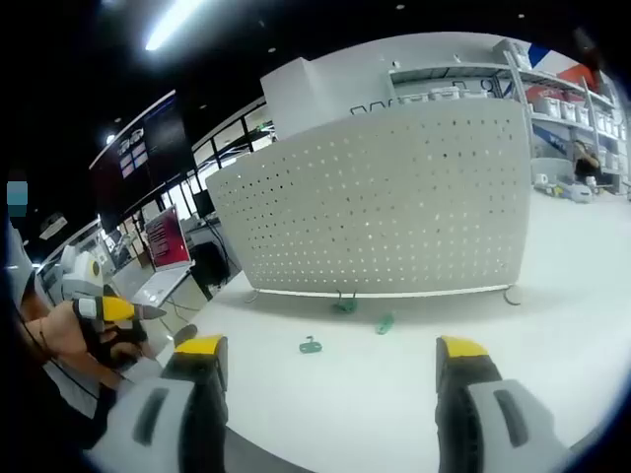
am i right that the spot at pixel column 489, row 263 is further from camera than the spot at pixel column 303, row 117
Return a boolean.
false
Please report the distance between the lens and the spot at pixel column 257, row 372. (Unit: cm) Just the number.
33.4
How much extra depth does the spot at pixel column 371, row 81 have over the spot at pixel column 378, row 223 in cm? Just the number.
168.7
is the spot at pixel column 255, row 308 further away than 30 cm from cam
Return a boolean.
true
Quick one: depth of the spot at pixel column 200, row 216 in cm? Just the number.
252.0
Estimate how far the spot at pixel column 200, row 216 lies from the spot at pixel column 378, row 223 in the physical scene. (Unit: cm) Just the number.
287.2
